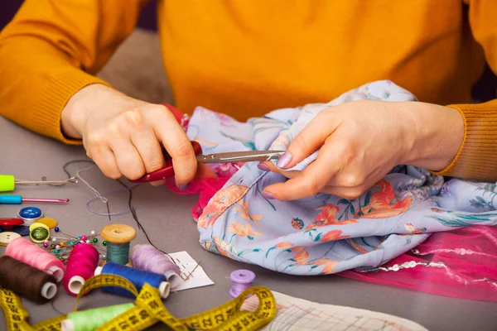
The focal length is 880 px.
To grasp the spool of thread located at <133, 279>, what opening width is needed in inches? Answer in JSON.
Answer: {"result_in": 0.8}
To grasp the sweater cuff located at <59, 101>, what opening width is needed in inches? Answer in JSON.
Answer: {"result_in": 2.9}
Give me a length estimate for the small scissors located at <209, 160>. (Unit: inches) Answer in JSON.
Answer: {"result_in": 5.3}
Find the distance between the small scissors located at <209, 160> and the camera. (Unit: inches) Answer in JSON.
Answer: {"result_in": 30.3}
The spool of thread located at <133, 279> length in inches? Answer in JSON.
Answer: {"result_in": 2.3}
